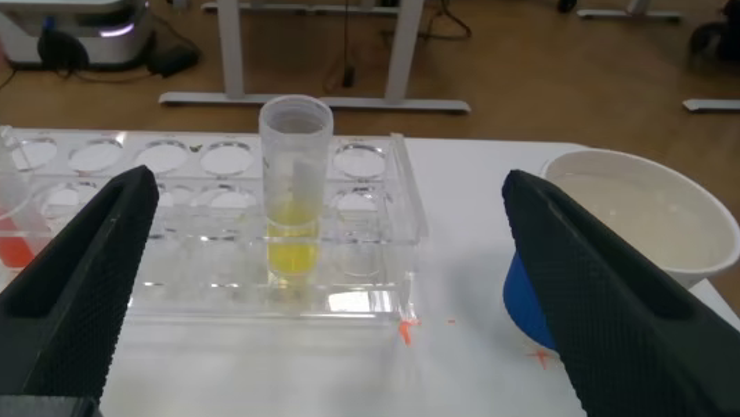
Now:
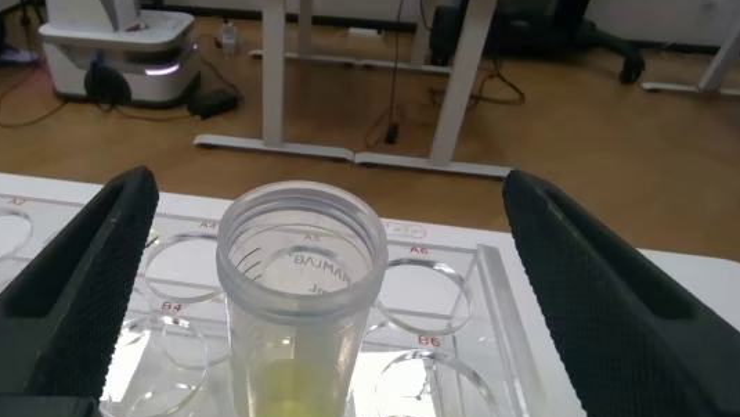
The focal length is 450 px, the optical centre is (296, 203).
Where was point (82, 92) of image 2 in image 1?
[37, 59]
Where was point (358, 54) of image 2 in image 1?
[310, 0]
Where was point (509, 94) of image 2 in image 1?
[456, 30]
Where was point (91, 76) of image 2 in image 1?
[45, 43]
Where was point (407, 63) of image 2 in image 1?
[357, 5]
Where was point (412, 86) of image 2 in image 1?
[364, 29]
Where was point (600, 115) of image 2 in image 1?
[540, 45]
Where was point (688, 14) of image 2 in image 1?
out of view
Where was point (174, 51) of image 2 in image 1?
[127, 11]
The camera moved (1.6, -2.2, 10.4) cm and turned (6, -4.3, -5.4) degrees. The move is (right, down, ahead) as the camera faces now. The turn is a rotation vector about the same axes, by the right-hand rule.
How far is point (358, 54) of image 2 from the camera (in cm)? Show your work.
Same point in image 1: (310, 0)
Lens distortion: small
With the camera's turn undone = (310, 0) rotated by (-6, 4.3, 5.4) degrees = (359, 57)
Shift in y = 57 - 54 = 3 px, too small to triangulate
Depth ≈ 253.9 cm
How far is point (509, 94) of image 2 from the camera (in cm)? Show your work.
Same point in image 1: (456, 30)
Lens distortion: small
With the camera's turn undone = (456, 30) rotated by (-6, 4.3, 5.4) degrees = (503, 95)
Shift in x = 503 - 509 = -6 px, too small to triangulate
Depth ≈ 217.4 cm
